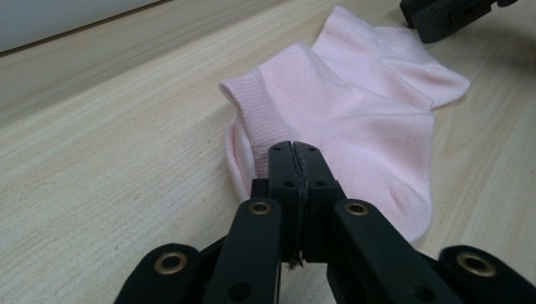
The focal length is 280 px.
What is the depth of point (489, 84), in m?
0.194
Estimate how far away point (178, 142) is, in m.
0.124
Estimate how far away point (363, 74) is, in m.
0.166
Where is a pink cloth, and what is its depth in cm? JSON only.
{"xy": [343, 95], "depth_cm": 13.5}
